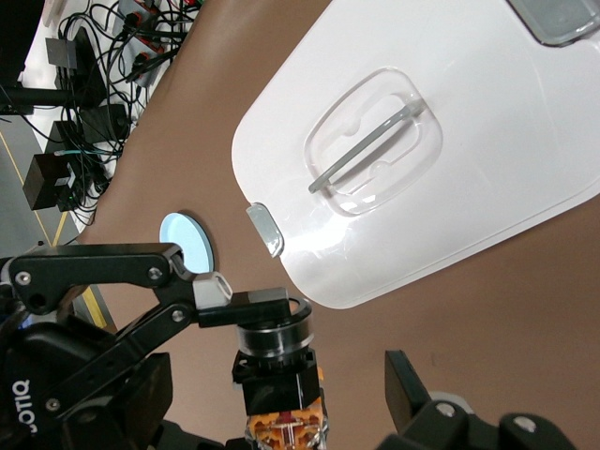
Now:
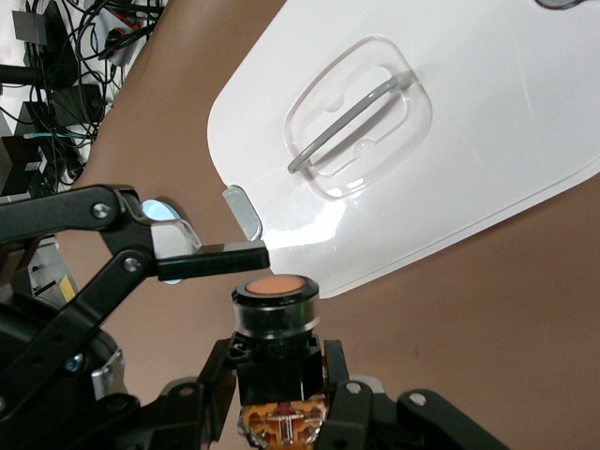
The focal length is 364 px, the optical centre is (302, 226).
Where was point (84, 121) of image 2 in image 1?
[111, 138]
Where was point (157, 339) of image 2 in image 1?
[179, 347]
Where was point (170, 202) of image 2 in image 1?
[193, 215]
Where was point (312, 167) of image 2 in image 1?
[331, 186]
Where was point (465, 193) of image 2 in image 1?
[475, 211]
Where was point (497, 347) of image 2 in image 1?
[512, 355]
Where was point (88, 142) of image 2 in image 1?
[114, 158]
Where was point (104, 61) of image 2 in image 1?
[130, 83]
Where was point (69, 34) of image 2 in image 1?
[97, 57]
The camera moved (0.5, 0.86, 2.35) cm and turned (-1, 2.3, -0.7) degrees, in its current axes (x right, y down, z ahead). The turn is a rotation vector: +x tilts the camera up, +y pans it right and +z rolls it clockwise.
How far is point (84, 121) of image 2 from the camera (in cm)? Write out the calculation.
In image 1: (111, 138)
Lens distortion: small
Without the rotation = (111, 138) rotated by (1, -2.3, 0.7) degrees = (92, 127)
Shift in x = 92 − 84 = 8 px, too small to triangulate
Estimated depth ≈ 82.9 cm
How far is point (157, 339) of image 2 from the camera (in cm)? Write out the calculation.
In image 1: (179, 347)
Lens distortion: small
Without the rotation = (179, 347) rotated by (1, -2.3, 0.7) degrees = (162, 340)
Shift in x = 162 − 157 = 5 px, too small to triangulate
Estimated depth ≈ 89.4 cm
